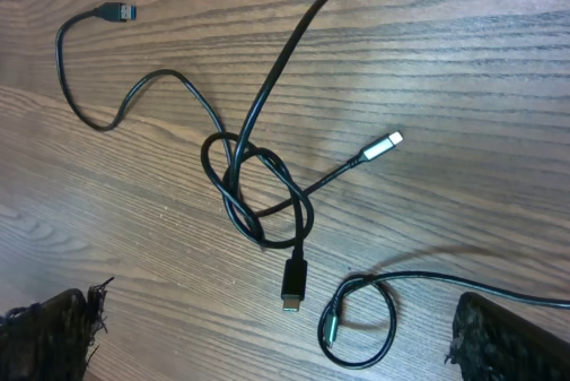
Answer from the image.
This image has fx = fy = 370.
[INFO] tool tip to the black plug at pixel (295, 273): 10.2 centimeters
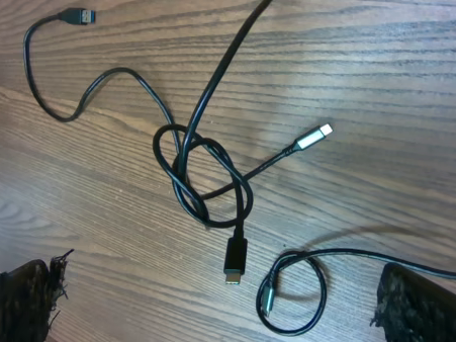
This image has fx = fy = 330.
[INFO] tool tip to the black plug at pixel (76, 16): 34.1 centimeters
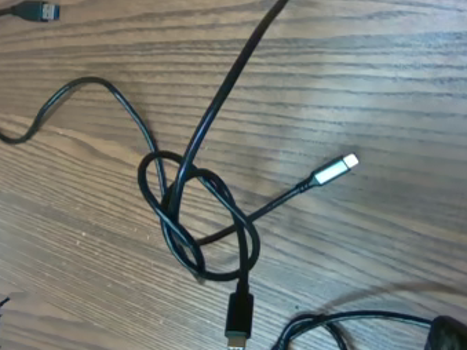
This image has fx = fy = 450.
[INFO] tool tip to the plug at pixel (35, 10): 35.1 centimeters
